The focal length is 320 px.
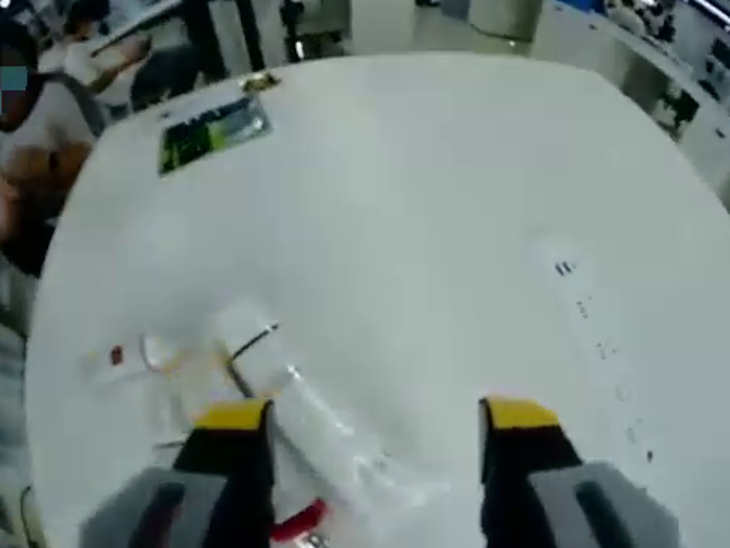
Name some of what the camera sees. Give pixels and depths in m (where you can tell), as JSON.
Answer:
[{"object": "white power strip", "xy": [592, 334], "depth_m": 0.211}, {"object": "table", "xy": [408, 173], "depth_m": 0.299}, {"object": "white tube", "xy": [124, 356], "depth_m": 0.178}, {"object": "clear bottle", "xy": [331, 434]}, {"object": "green card", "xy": [211, 128], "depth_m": 0.351}]

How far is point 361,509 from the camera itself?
15.9 centimetres

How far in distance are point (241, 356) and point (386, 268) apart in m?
0.128

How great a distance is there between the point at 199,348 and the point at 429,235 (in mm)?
208

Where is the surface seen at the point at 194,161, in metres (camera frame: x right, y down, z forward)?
(-0.206, -0.132, 0.322)

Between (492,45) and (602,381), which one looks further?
(492,45)

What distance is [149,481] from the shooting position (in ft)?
0.167

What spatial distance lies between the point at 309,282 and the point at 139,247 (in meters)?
0.192

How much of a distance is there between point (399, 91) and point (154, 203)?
1.157 ft

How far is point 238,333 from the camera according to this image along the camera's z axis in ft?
0.720

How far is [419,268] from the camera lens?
0.803 feet

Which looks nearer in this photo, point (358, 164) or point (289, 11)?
point (358, 164)

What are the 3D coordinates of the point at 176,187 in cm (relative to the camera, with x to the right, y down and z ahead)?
(-21.4, -9.5, 30.1)

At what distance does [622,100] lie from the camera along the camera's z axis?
0.460 m

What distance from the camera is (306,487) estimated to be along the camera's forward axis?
167mm

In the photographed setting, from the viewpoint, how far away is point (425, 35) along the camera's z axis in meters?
2.230

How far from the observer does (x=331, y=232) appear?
0.263m

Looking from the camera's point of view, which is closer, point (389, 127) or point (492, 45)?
point (389, 127)
